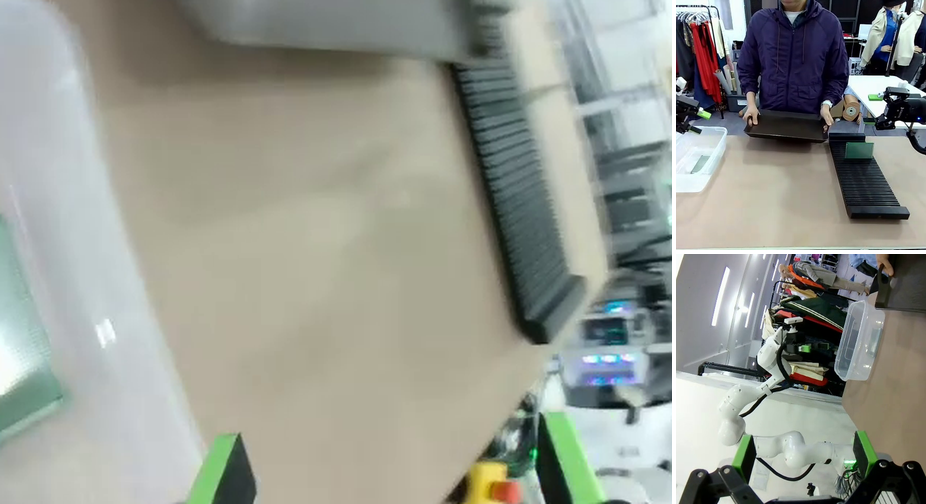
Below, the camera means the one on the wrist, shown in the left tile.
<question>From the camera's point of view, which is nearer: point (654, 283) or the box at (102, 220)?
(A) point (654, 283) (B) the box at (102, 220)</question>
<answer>B</answer>
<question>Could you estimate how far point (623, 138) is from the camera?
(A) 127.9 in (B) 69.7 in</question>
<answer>A</answer>
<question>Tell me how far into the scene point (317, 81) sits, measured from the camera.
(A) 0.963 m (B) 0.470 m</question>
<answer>B</answer>
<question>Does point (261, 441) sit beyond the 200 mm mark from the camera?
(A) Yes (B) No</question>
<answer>A</answer>
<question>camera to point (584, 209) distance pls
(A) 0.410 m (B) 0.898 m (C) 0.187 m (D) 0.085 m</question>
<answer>B</answer>
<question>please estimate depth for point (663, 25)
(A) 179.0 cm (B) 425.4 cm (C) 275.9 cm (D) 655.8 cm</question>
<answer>C</answer>
